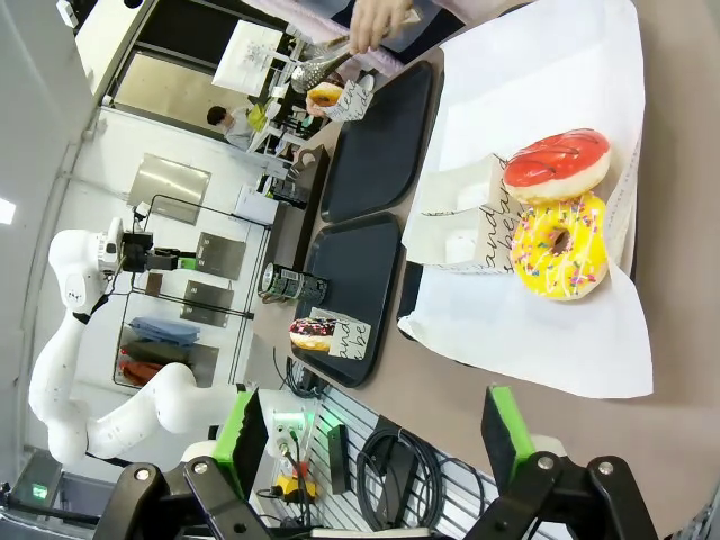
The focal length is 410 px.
In camera coordinates, the surface at (69, 474) has a depth of 119 inches.
The depth offset of the surface at (295, 474) relative to the surface at (304, 289) is 9 inches.
Relative to the camera, the surface at (672, 484) sits at a depth of 7 inches.
From where the picture was taken, the surface at (14, 306) is about 109 inches away.
The depth of the surface at (358, 415) is 33 inches.
The 3D distance between the surface at (672, 484) and the surface at (304, 289) comes to 25 inches.
